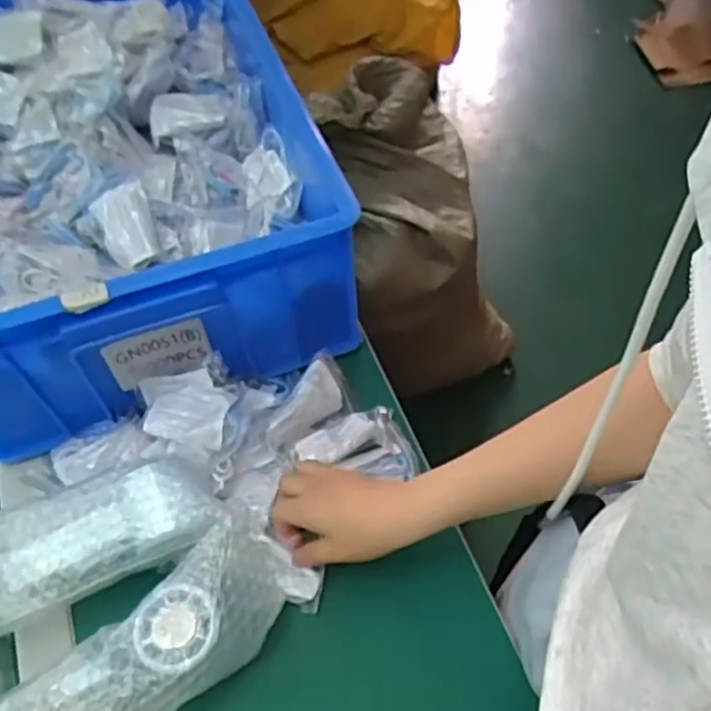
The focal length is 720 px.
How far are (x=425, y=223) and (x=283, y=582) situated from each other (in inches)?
29.53

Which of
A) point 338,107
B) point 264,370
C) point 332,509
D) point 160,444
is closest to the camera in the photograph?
point 332,509

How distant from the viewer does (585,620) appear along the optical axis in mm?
360

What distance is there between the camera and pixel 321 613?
523 millimetres

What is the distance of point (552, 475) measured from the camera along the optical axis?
444mm

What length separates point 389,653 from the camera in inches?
20.06

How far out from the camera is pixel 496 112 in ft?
7.164

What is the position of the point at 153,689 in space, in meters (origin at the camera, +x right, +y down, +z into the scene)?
(-0.126, 0.211, 0.442)

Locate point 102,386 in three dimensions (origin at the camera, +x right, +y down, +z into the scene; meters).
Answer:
(-0.201, 0.027, 0.585)

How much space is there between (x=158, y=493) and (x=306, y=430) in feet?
0.463

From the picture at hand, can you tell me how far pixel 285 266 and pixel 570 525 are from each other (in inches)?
10.96

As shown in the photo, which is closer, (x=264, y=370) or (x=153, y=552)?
(x=153, y=552)

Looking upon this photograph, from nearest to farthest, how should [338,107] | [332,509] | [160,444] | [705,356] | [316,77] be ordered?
[705,356], [332,509], [160,444], [338,107], [316,77]

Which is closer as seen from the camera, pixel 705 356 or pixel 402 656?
pixel 705 356

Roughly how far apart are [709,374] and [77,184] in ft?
1.936

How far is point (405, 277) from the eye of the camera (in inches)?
44.35

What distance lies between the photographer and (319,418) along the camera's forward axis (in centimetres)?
60.3

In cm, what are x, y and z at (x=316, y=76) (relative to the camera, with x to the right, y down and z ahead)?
(-9.6, -71.9, 195.4)

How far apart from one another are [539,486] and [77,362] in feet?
1.139

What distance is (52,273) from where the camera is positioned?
621 mm

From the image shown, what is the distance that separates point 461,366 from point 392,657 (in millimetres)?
981

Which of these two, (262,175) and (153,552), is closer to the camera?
(153,552)

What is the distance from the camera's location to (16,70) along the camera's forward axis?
69.3 centimetres
